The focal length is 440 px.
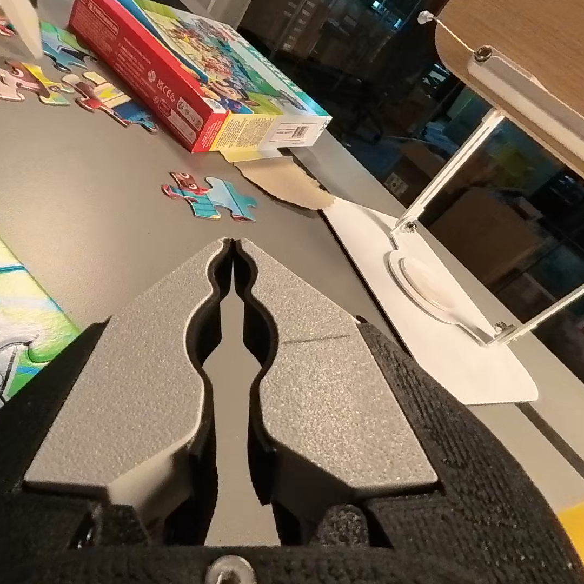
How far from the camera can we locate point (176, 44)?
1.195ft

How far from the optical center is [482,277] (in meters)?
2.75

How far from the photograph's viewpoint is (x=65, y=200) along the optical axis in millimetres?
218

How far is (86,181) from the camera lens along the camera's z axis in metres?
0.24

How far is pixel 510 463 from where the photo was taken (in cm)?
7.4

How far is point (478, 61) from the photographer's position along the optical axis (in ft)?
1.14

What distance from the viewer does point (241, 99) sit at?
0.37m

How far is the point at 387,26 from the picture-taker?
13.780 ft

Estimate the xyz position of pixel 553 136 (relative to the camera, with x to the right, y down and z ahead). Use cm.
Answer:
(17.5, -10.9, 32.6)

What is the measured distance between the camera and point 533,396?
402mm

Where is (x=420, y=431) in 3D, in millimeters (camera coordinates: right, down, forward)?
(20, 23, 76)

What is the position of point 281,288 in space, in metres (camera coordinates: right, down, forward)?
(-0.004, -0.001, 0.109)

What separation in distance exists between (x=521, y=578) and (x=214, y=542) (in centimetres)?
12.4
